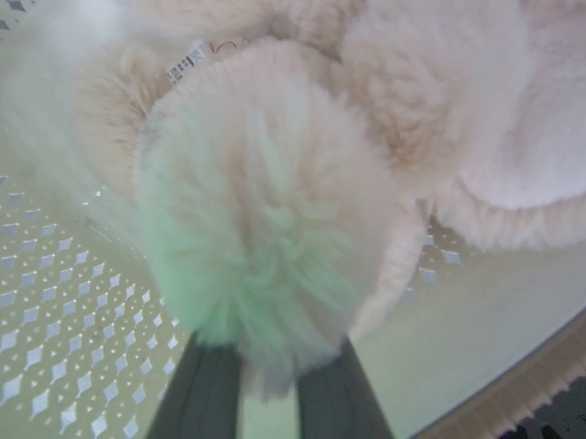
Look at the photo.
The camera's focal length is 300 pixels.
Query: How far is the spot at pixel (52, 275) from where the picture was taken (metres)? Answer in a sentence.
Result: The spot at pixel (52, 275) has a depth from the camera of 0.147m.
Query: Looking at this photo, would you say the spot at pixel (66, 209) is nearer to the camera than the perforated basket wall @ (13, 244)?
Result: No.
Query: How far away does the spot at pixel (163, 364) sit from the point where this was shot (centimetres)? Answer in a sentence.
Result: The spot at pixel (163, 364) has a depth from the camera of 15.2cm.
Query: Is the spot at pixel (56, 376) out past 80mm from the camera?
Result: Yes.
